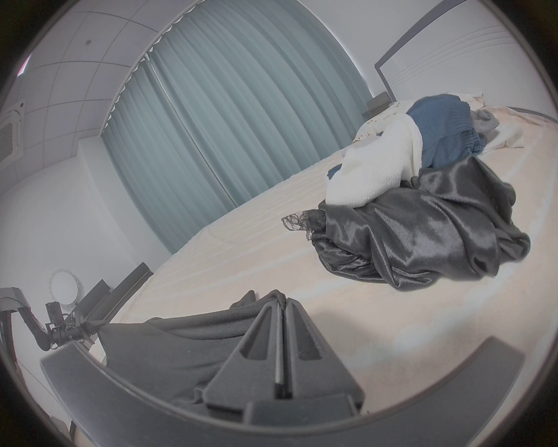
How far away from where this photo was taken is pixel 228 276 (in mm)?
290

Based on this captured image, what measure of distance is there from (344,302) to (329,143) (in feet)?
4.783

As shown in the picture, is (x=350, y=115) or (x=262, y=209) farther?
(x=350, y=115)

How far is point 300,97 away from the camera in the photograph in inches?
43.44

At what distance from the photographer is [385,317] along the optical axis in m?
0.089

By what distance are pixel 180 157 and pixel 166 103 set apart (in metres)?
0.679

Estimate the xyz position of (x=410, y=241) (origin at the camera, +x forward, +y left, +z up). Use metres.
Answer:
(0.096, -0.105, -0.014)

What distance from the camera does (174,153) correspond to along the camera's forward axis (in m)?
1.460

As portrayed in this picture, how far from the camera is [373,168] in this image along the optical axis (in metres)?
0.152

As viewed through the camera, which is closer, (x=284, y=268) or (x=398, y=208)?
(x=398, y=208)

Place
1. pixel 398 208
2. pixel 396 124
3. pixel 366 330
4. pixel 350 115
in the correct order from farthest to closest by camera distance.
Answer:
pixel 350 115
pixel 396 124
pixel 398 208
pixel 366 330

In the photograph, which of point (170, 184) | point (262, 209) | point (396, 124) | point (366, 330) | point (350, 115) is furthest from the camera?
point (170, 184)

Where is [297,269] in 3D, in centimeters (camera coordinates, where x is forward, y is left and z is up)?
(19.8, -2.5, -6.2)

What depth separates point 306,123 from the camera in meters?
1.206

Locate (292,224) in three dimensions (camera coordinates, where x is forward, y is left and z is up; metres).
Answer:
(0.186, -0.017, -0.001)

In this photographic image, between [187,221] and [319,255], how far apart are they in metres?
2.121

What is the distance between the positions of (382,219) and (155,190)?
8.039 ft

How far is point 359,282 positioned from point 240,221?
2.053 feet

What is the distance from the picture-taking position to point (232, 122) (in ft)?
4.167

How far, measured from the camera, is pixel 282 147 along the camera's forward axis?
1.326 meters

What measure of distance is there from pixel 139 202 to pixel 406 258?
9.393 feet

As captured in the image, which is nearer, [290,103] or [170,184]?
[290,103]

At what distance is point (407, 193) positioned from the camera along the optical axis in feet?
0.379
